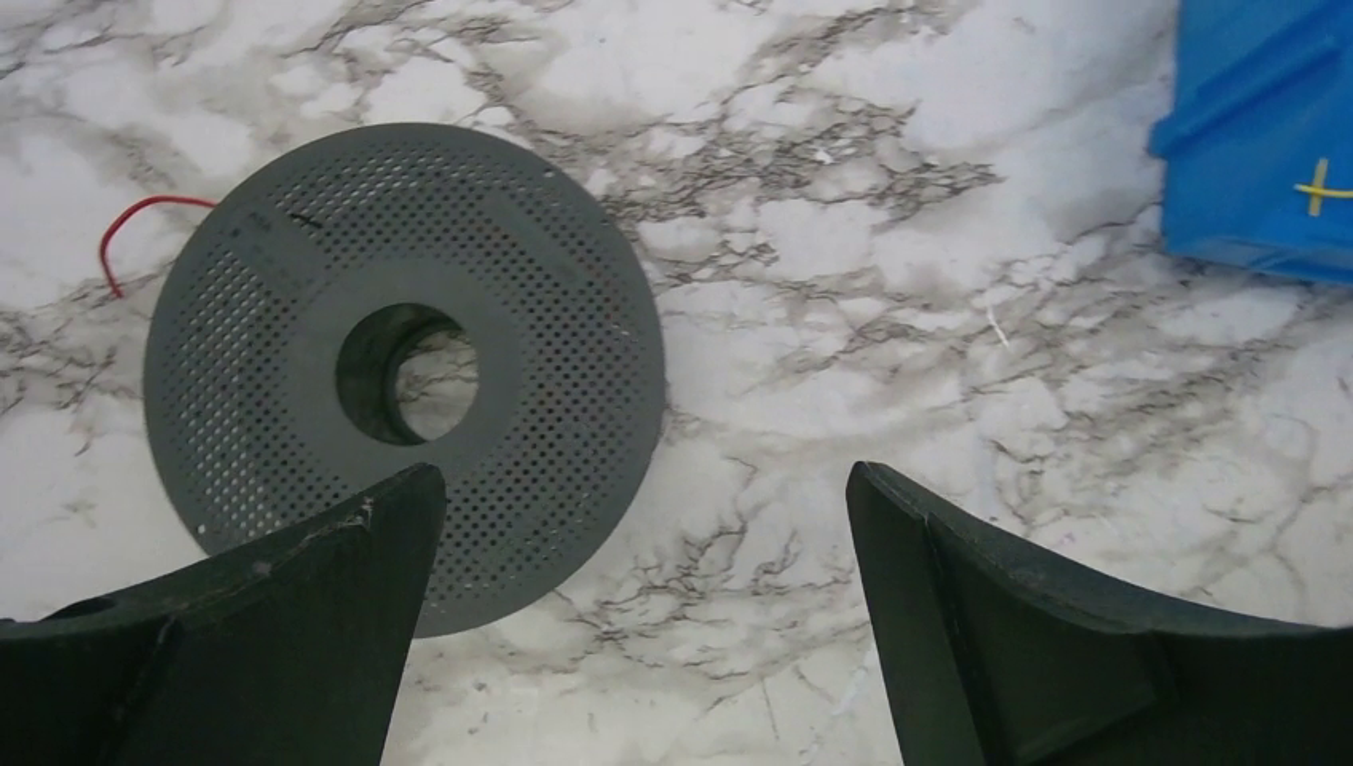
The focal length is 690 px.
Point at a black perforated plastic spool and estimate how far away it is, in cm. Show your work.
Location: (420, 219)
Edge pixels: (171, 273), (646, 460)
Size in pixels = sqrt((646 - 171)^2 + (460 - 273)^2) = 510 px
Physical size: about 19.6 cm
Depth = focal length * physical size / size in pixels = 690 * 19.6 / 510 = 26.5 cm
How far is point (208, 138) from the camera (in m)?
0.334
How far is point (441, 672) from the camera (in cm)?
31.9
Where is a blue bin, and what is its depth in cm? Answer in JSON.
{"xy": [1251, 142], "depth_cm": 28.5}
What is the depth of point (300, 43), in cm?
34.0
